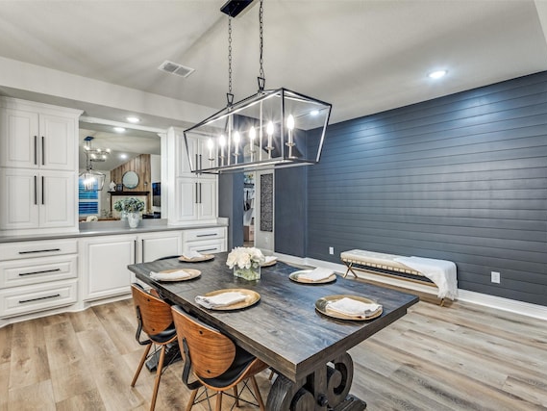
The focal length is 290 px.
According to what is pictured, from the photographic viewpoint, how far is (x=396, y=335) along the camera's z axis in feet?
9.25

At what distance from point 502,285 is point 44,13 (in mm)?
5136

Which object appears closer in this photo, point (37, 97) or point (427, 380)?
point (427, 380)

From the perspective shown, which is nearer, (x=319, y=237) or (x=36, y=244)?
(x=36, y=244)

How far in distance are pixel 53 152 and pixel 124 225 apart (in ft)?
4.20

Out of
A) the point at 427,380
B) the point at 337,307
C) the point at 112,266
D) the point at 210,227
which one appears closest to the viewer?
the point at 337,307

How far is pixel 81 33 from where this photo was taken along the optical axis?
253 centimetres

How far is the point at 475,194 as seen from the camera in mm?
3543

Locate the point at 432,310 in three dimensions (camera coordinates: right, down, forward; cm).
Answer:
(189, 124, 342)

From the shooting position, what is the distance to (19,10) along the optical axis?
88.4 inches

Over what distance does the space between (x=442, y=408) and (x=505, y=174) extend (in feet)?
9.01

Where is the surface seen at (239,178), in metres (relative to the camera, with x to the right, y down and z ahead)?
(-0.55, -0.45, 4.91)

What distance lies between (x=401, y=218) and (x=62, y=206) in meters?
4.48

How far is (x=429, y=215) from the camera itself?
3982 millimetres

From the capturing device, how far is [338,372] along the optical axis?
174 centimetres

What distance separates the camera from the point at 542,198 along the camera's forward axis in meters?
3.06

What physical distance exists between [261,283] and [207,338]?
756mm

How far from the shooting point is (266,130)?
6.83 feet

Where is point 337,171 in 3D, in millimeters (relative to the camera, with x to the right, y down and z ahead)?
(1151, -598, 5160)

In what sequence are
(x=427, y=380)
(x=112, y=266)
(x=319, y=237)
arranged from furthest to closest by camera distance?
(x=319, y=237) → (x=112, y=266) → (x=427, y=380)

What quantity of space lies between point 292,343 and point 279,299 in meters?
0.53

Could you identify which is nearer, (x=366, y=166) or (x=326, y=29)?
(x=326, y=29)

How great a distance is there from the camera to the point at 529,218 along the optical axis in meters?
3.15
